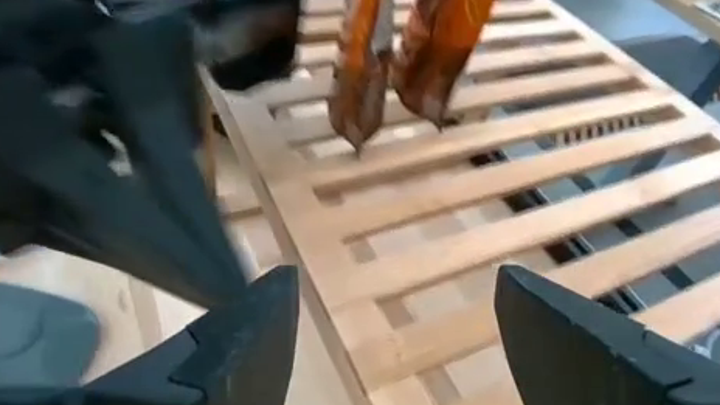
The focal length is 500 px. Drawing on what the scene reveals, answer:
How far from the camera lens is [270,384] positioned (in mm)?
82

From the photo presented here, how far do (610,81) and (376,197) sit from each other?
0.575ft

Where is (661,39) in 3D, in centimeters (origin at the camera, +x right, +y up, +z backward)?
(150.3, 81.1, -253.4)

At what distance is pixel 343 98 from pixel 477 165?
0.068 m

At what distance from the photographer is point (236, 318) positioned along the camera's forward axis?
77 mm

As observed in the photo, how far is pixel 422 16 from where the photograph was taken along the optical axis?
215mm

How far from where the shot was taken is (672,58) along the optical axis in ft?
7.944

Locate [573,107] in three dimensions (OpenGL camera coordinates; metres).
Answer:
(0.110, 0.049, -0.262)

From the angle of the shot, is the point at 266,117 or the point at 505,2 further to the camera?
the point at 505,2

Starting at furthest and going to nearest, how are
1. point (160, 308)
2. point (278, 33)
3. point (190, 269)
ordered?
1. point (160, 308)
2. point (278, 33)
3. point (190, 269)

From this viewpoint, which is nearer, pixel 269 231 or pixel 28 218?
pixel 28 218

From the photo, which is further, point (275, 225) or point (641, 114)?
point (641, 114)

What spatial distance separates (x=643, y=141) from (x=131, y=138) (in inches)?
9.20

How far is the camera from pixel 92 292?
333mm

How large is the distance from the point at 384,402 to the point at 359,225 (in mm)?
67

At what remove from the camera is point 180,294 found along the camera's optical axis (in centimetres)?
11.5

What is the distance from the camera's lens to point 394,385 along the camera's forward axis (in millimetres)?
142

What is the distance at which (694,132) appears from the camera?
0.262 m

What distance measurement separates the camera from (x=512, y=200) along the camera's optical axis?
217mm

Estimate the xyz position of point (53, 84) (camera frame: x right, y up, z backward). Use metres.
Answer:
(-0.076, 0.029, -0.124)

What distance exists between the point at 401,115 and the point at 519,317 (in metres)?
0.155

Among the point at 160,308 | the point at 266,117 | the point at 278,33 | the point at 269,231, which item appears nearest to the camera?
the point at 278,33

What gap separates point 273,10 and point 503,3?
0.218m
